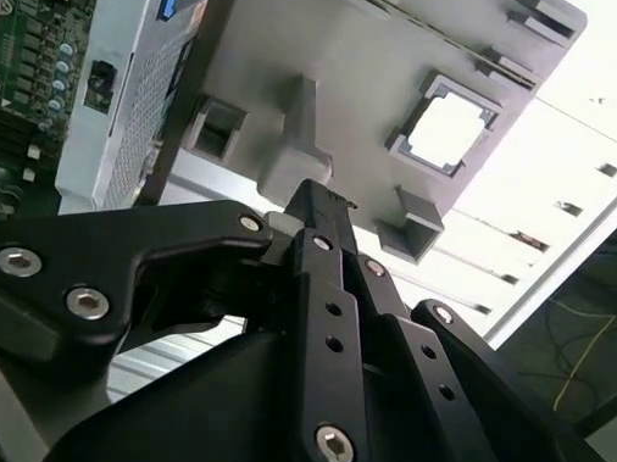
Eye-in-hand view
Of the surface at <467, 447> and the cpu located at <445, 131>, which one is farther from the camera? cpu located at <445, 131>
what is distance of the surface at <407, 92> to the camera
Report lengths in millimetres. 346
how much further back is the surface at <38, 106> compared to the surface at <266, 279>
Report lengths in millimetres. 226
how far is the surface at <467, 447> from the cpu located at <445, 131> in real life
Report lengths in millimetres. 300
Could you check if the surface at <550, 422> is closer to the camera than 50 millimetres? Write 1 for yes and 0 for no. 0
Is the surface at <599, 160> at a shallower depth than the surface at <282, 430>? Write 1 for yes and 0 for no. 0
